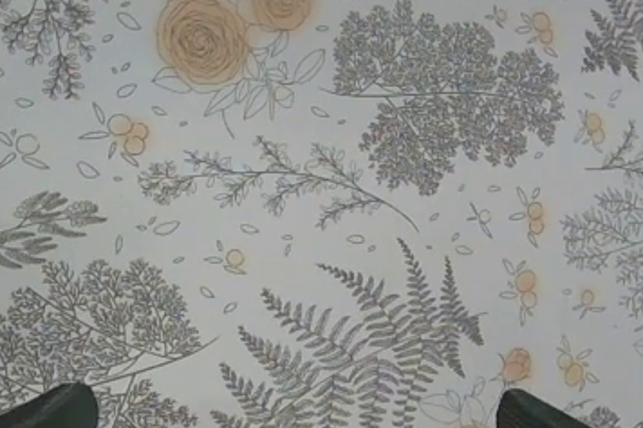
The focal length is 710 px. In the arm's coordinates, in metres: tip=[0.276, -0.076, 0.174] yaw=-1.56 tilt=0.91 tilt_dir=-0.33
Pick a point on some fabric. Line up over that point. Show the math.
Fabric: at (304, 165)
Going straight down, the gripper lands at: (144, 345)
Gap right in the picture ≈ 0.071 m
Gap up in the picture ≈ 0.078 m
Picture right, in the arm's axes = (cos(yaw), sin(yaw)) = (cos(-1.56), sin(-1.56)) = (0.011, -1.000)
Picture up, in the arm's axes = (-sin(yaw), cos(yaw)) = (1.000, 0.011)
Move = gap right * picture right + gap up * picture up = 0.071 * (0.011, -1.000) + 0.078 * (1.000, 0.011) = (0.079, -0.070) m
New position = tip + move = (0.276, -0.076) + (0.079, -0.070) = (0.355, -0.146) m
Length of the move = sqrt(0.079^2 + (-0.070)^2) = 0.106 m
Lined up before the move (within 0.02 m)? 0.106 >= 0.02, so no
